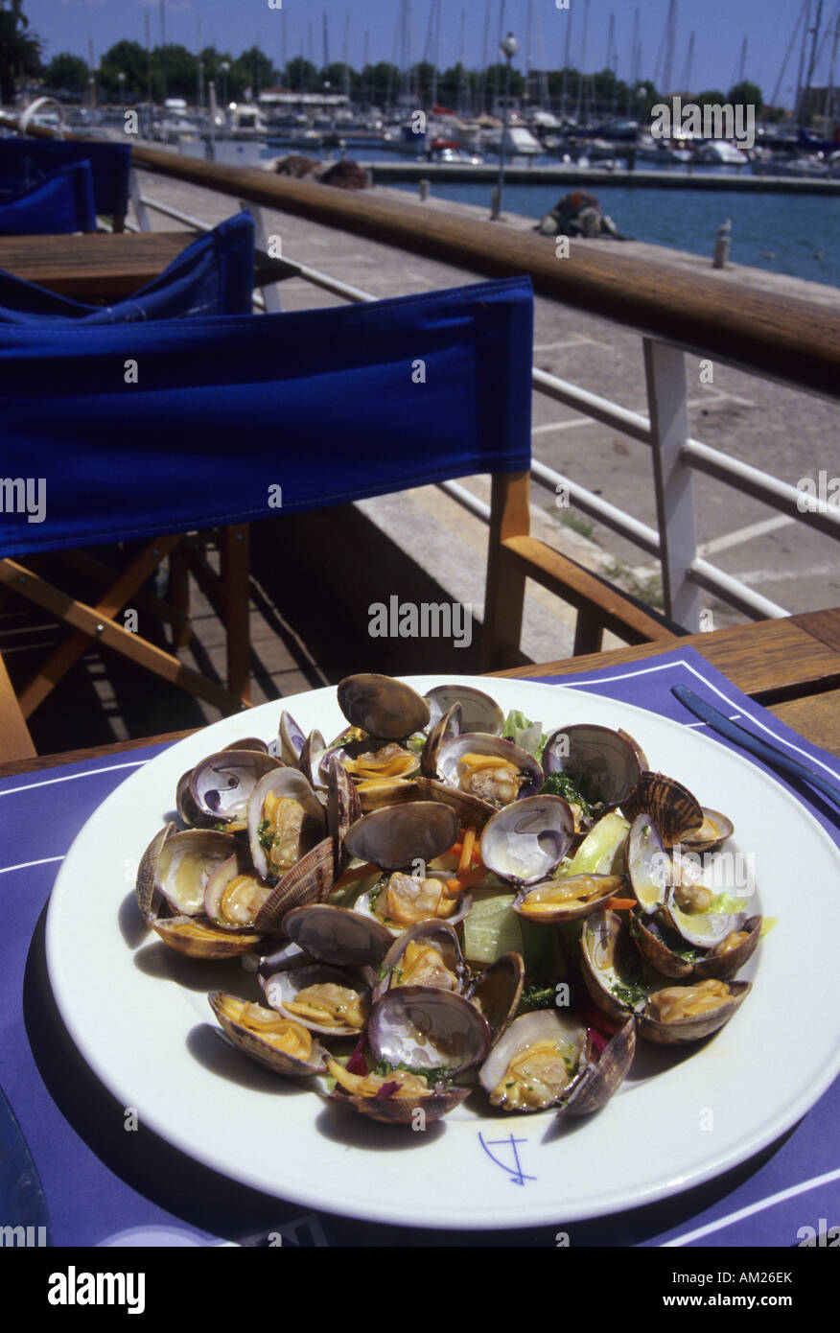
Can you tell how far the open clam shell at column 405, row 1106 is from the camera? Use inches. No need to be exact.
Answer: 17 in.
I'd like the distance from the camera to the cooked clam meat at column 380, row 1083. Use inches. No need to be exact.
Answer: 17 in.
Could you figure out which of pixel column 481, row 888 and pixel column 694, row 1129 is farther away?
Answer: Pixel column 481, row 888.
